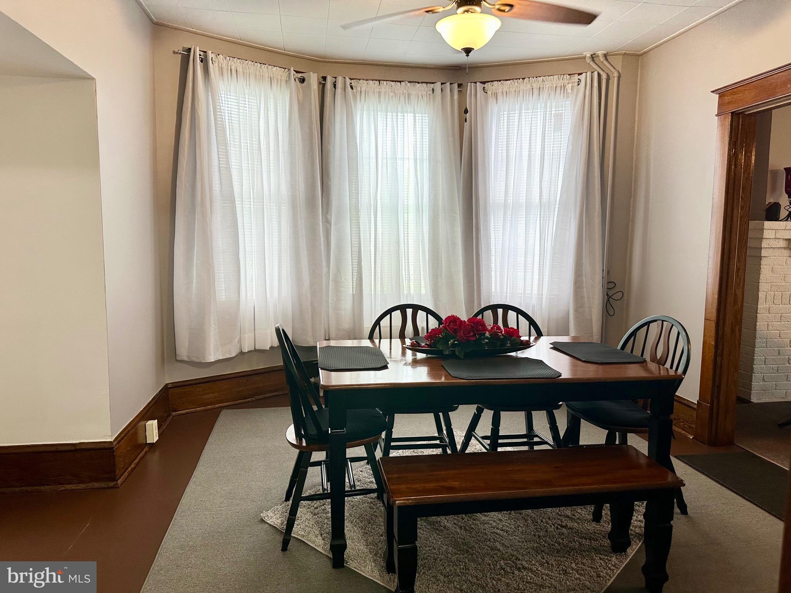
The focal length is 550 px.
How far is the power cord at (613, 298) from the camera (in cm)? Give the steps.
Edges: (613, 281), (612, 316)
Real size ~ 28.7 cm
Apparent size = sqrt((613 - 612)**2 + (316 - 281)**2) = 35 px
Distance = focal length * real size / apparent size = 550 * 28.7 / 35 = 451.0 cm
